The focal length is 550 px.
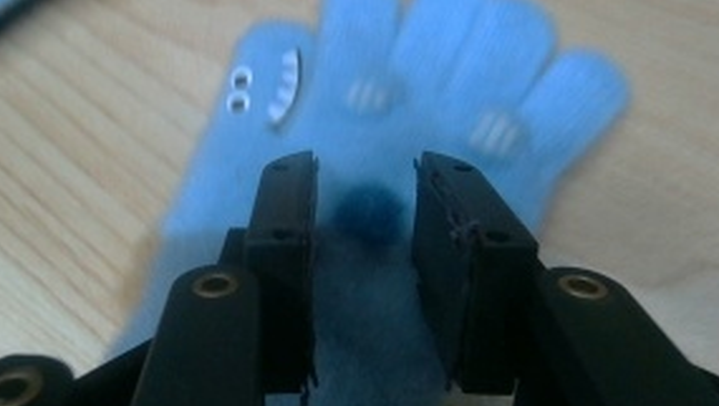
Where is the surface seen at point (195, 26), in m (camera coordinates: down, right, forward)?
(-0.048, -0.044, 0.142)

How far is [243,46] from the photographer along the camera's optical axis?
0.14m

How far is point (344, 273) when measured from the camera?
99mm

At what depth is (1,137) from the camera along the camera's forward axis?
129mm

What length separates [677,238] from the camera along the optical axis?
0.12 meters

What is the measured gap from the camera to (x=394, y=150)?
11.1 centimetres

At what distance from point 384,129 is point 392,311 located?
0.04 meters

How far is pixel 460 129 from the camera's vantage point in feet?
0.37

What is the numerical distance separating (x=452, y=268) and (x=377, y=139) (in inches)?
1.57

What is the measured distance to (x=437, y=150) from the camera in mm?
111

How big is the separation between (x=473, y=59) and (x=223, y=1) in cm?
7.2

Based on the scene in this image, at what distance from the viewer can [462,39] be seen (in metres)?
0.12

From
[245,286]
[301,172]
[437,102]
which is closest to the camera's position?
[245,286]

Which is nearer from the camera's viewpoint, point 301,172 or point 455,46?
point 301,172

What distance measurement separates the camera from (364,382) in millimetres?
91

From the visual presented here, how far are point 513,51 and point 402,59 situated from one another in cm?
2.3

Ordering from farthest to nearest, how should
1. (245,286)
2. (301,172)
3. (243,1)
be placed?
1. (243,1)
2. (301,172)
3. (245,286)

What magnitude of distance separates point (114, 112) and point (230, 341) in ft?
0.31

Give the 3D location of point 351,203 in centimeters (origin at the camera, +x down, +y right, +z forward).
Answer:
(0.0, -0.2, 10.4)

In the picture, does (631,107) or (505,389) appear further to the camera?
(631,107)

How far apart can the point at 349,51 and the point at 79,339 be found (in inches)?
3.35

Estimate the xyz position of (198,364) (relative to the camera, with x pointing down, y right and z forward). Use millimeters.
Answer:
(17, -17, 57)
